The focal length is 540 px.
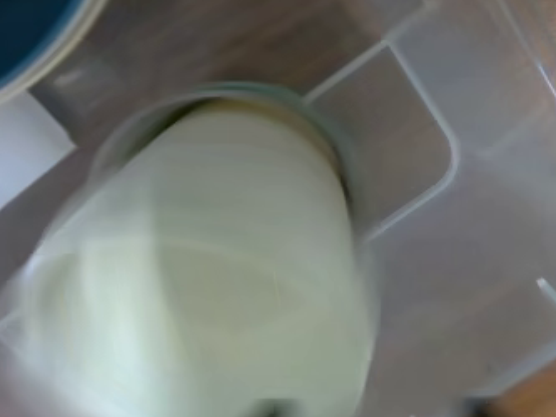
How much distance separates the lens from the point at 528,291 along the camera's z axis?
28.3cm

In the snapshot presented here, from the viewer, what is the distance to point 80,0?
186mm

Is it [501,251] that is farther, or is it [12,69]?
[501,251]

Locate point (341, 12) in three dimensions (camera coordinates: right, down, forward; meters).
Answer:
(0.029, -0.090, 0.251)

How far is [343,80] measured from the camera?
10.20 inches

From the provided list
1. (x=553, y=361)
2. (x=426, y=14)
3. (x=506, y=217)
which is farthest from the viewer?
(x=553, y=361)

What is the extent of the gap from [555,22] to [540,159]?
6.7 cm

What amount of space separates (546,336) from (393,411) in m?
0.10

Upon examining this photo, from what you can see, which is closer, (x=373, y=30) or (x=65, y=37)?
(x=65, y=37)

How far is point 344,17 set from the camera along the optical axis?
0.825 feet

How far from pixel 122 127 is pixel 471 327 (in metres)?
0.21

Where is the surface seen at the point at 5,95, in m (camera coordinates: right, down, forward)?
(-0.086, -0.036, 0.195)

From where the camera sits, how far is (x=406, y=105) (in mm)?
260

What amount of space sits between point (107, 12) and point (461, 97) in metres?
0.17

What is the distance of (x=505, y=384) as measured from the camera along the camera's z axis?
30.0 cm

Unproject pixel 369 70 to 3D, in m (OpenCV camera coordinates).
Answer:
(0.044, -0.065, 0.257)

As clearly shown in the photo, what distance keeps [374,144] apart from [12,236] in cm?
18.2

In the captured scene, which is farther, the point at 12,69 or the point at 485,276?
the point at 485,276

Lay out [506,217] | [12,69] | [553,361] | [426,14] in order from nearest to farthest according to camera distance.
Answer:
1. [12,69]
2. [426,14]
3. [506,217]
4. [553,361]

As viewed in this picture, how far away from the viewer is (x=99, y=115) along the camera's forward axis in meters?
0.27

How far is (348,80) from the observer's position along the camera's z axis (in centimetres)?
25.9

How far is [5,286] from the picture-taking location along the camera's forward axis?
29.8 cm

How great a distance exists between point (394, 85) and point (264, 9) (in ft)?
0.22
